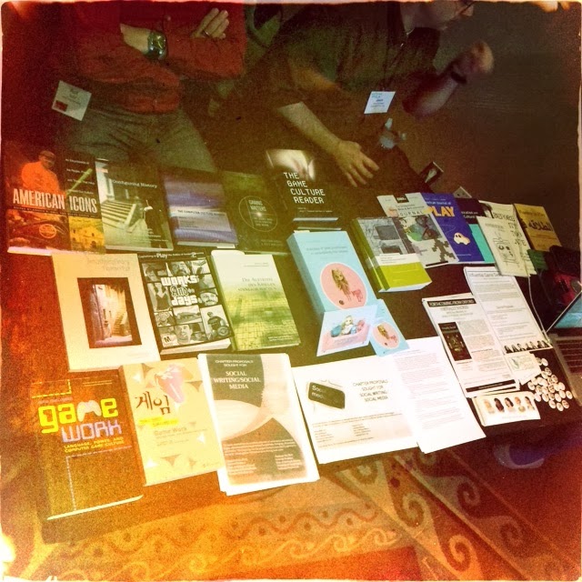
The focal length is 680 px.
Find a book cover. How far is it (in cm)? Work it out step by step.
Location: (83, 446)
Edges: (74, 378), (94, 509)
Size in the image = √((94 − 74)² + (509 − 378)²) = 133 px
True size ≈ 21.5 cm
Distance = focal length × true size ÷ size in the image = 680 × 21.5 ÷ 133 = 109.9 cm
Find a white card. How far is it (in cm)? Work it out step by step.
Location: (71, 100)
Edges: (56, 89), (85, 111)
Size in the image = √((85 − 56)² + (111 − 89)²) = 36 px
True size ≈ 8.1 cm
Distance = focal length × true size ÷ size in the image = 680 × 8.1 ÷ 36 = 153.0 cm
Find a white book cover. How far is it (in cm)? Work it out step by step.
Location: (104, 311)
Edges: (84, 254), (121, 365)
Size in the image = √((121 − 84)² + (365 − 254)²) = 117 px
True size ≈ 20.8 cm
Distance = focal length × true size ÷ size in the image = 680 × 20.8 ÷ 117 = 120.9 cm
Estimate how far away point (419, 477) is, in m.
1.81
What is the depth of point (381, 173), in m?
1.79
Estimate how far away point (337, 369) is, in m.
1.33
